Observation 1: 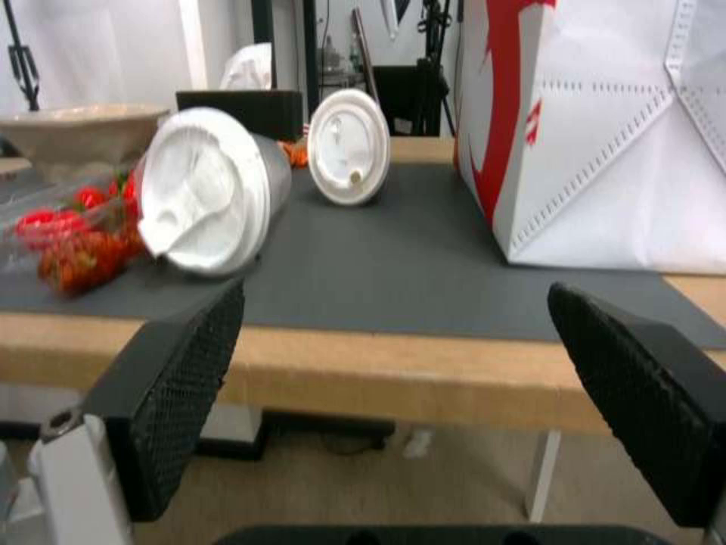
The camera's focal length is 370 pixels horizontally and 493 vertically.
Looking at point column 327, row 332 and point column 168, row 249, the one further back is point column 168, row 249.
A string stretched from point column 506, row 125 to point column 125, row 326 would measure 286mm.
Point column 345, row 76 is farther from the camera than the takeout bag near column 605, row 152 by 1619mm.
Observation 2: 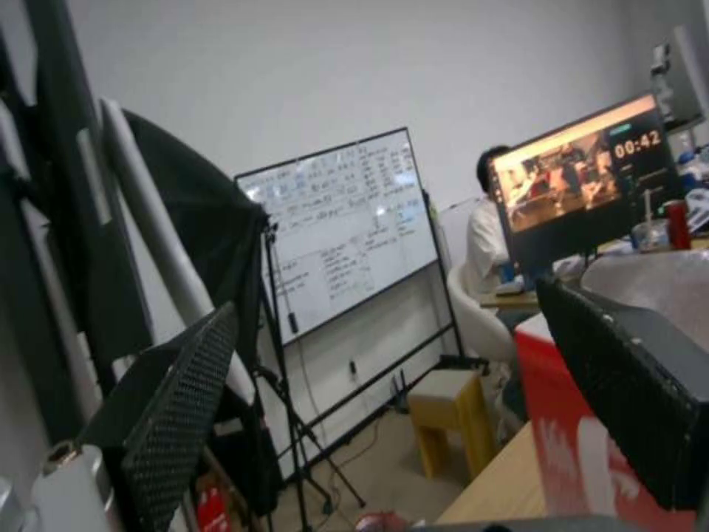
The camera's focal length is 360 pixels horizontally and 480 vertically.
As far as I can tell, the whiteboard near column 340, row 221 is 2630mm from the camera.
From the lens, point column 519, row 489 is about 637mm away.
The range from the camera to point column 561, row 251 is 1394mm.
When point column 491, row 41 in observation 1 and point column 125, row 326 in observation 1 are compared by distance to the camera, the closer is point column 125, row 326 in observation 1.
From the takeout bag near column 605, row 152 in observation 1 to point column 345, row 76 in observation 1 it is 1781mm.
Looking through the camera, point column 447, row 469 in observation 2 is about 2096mm away.
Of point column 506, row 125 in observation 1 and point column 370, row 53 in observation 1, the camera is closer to point column 506, row 125 in observation 1.
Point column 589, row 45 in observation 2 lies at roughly 4550mm from the camera.
